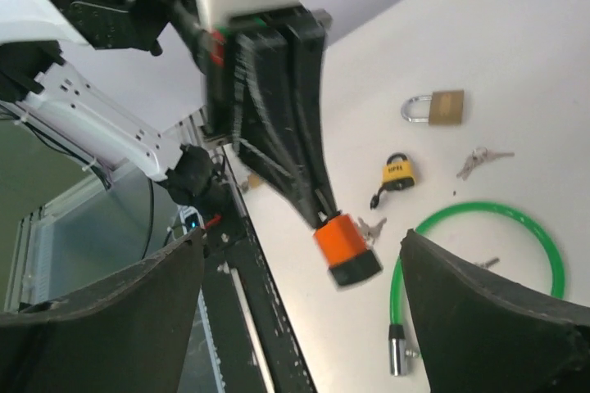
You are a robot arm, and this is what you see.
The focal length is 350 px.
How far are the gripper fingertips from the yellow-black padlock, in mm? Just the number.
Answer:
412
